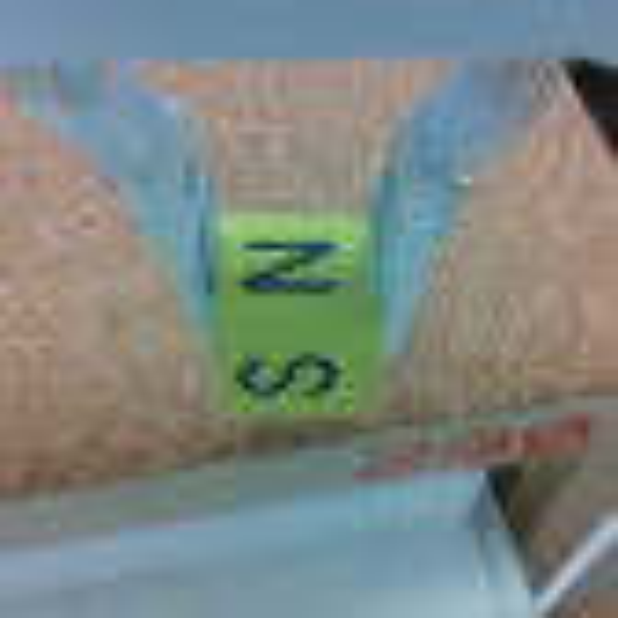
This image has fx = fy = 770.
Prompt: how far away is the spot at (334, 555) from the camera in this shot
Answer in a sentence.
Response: Measured from the camera, the spot at (334, 555) is 12.3 inches away.

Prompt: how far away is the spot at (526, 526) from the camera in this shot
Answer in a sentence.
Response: Measured from the camera, the spot at (526, 526) is 13.0 inches away.

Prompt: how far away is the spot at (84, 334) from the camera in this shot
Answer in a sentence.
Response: Measured from the camera, the spot at (84, 334) is 9.7 inches away.

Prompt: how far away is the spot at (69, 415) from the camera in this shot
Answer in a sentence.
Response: Measured from the camera, the spot at (69, 415) is 9.1 inches away.

